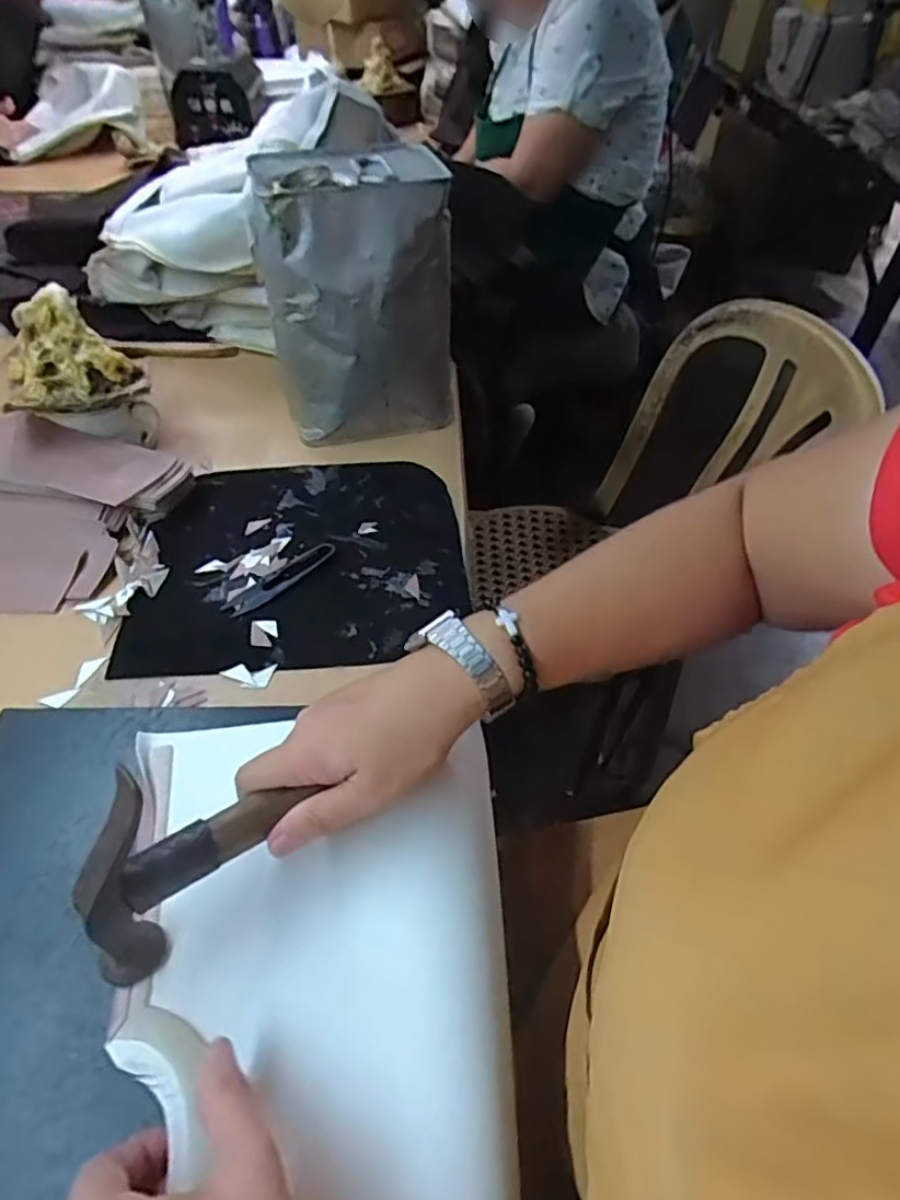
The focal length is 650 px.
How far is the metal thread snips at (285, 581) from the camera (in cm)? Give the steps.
Endpoints: (229, 613), (334, 547)
Real size ≈ 9.9 cm
Size in pixels = √((334 − 229)² + (613 − 547)²) = 124 px
Depth = focal length × real size ÷ size in pixels = 650 × 9.9 ÷ 124 = 51.9 cm
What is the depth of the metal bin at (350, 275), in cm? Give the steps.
Endpoints: (350, 147), (350, 442)
Real size ≈ 27.1 cm
Size in pixels = 442 − 147 = 295 px
Depth = focal length × real size ÷ size in pixels = 650 × 27.1 ÷ 295 = 59.7 cm
